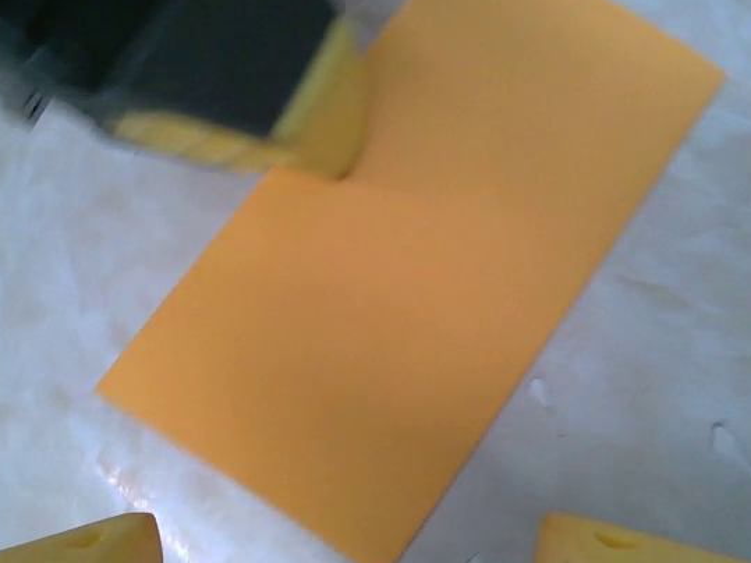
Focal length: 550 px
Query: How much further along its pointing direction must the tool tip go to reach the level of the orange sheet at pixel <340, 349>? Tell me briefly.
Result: 9.1 centimeters along the approach axis.
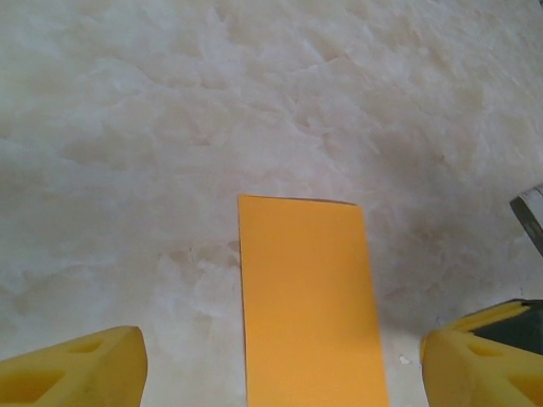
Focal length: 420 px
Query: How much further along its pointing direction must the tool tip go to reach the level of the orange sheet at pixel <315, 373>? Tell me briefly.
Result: 10.9 centimeters along the approach axis.
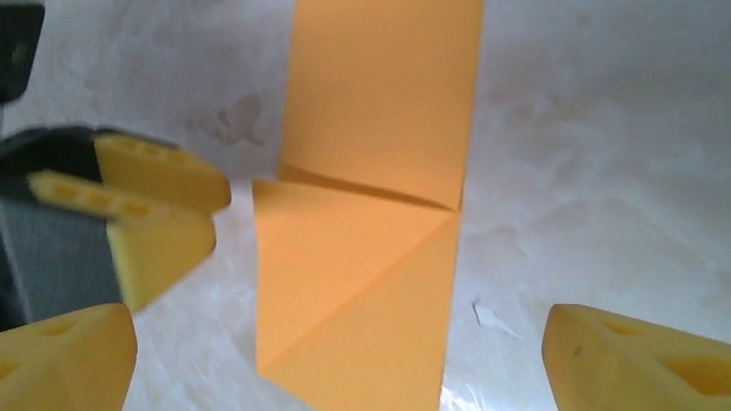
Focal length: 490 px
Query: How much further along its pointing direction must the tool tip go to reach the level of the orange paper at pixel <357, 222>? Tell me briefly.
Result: 9.8 centimeters along the approach axis.
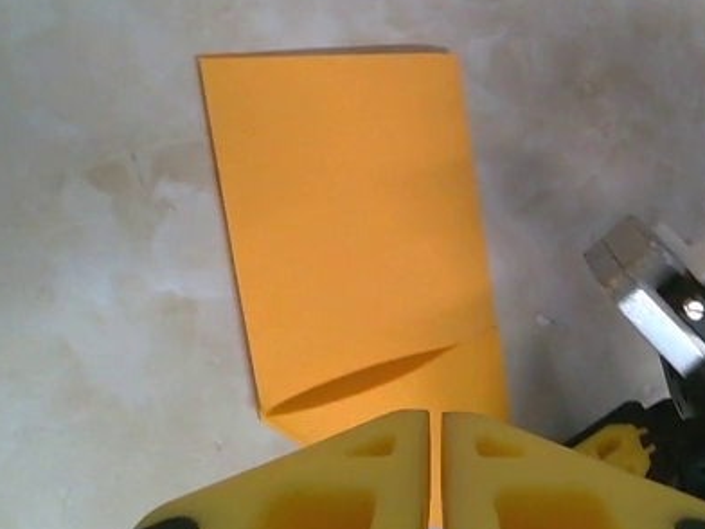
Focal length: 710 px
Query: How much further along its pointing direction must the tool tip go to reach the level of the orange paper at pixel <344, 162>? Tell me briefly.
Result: 13.1 centimeters along the approach axis.
